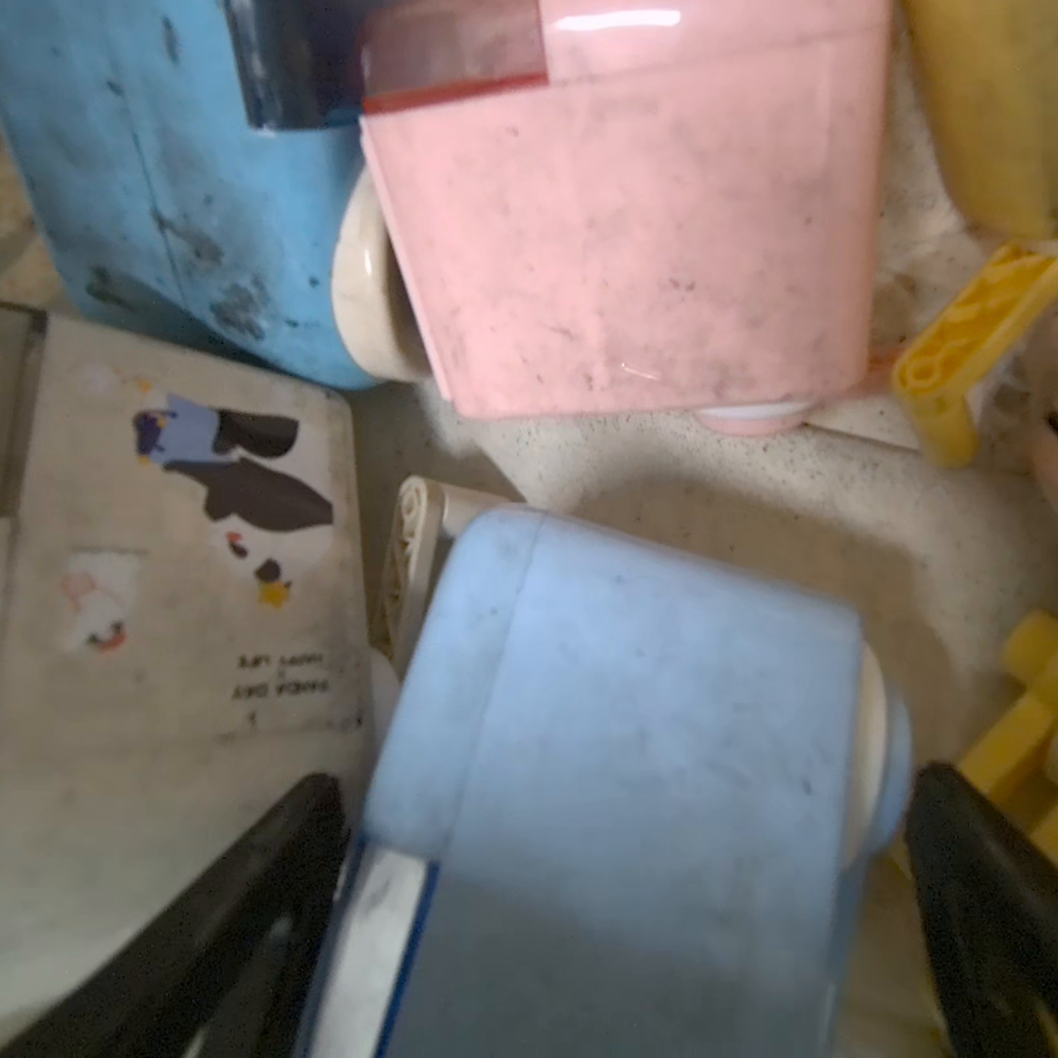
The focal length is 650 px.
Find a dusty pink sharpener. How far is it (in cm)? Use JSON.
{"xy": [624, 110], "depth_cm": 9.0}
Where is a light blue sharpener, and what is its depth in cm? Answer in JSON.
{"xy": [636, 802], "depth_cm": 8.5}
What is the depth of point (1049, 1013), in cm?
6.3
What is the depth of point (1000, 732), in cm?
11.0
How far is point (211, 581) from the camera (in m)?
0.101
